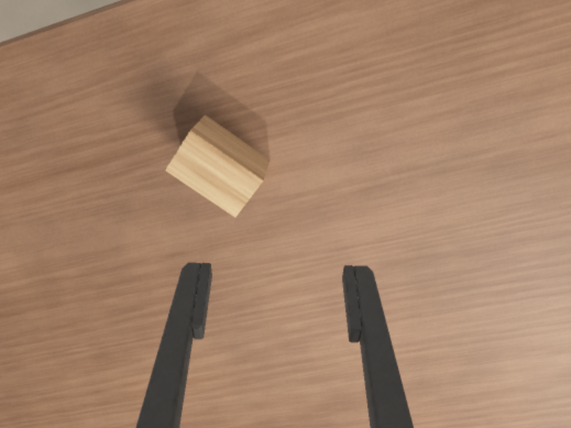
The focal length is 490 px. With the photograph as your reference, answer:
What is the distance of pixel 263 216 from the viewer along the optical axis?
0.227 m

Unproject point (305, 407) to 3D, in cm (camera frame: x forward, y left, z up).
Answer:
(27.4, -1.1, -10.7)

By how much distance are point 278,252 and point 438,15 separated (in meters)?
0.122

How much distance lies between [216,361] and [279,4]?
0.600 ft

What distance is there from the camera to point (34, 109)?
0.213 m

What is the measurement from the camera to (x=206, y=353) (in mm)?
264

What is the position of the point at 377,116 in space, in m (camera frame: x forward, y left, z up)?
(0.203, -0.038, 0.041)

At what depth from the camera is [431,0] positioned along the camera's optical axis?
7.24 inches

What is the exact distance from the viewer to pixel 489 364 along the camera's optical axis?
9.92 inches

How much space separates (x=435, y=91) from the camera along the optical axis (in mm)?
198

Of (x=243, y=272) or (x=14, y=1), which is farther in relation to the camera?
(x=14, y=1)

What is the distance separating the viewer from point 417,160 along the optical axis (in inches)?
8.27

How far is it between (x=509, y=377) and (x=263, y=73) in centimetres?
19.5

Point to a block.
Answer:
(219,165)

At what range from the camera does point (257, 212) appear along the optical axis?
0.226 metres

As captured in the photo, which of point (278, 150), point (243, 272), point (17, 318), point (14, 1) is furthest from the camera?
point (14, 1)

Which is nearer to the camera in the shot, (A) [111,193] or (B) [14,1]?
(A) [111,193]

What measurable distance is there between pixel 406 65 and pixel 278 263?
0.350 feet
